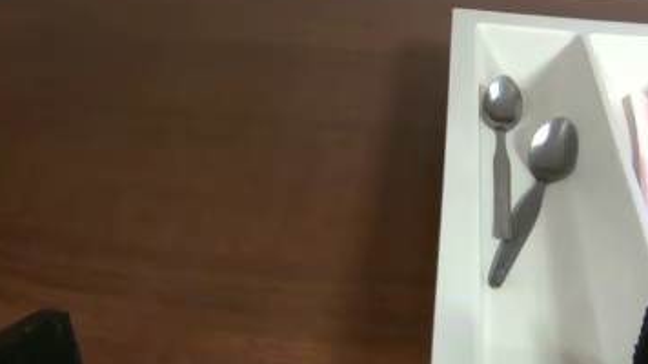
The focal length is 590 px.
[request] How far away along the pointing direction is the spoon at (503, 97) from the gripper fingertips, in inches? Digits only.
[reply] 12
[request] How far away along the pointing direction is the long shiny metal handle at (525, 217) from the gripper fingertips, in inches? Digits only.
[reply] 8
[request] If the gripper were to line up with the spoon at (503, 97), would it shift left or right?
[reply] right
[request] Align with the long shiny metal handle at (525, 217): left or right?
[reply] right
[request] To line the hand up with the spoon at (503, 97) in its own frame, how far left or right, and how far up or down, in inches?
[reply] 4 to the right, 3 down
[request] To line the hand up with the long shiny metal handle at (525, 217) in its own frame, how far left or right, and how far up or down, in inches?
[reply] 4 to the right, 5 down
